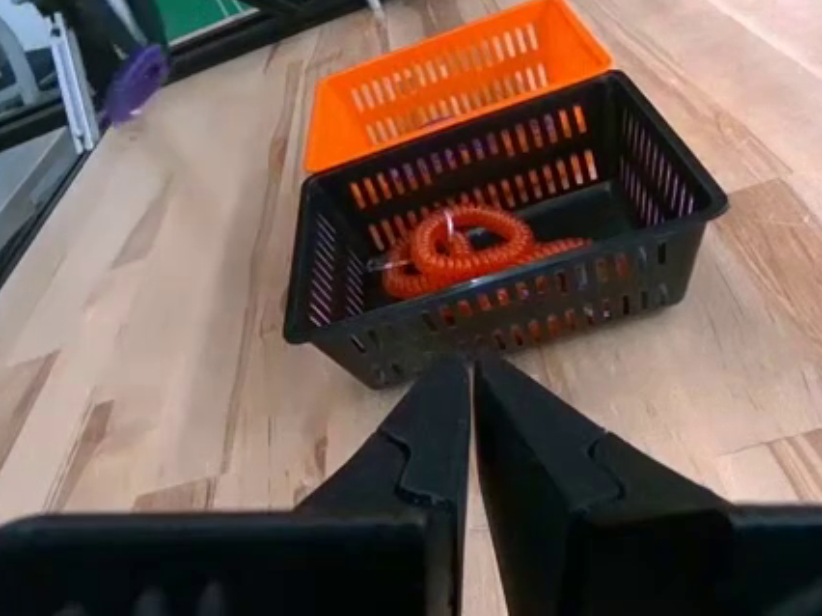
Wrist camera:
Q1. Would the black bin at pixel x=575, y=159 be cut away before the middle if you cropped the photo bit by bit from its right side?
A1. yes

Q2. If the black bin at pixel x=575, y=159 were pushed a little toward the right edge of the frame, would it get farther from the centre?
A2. yes

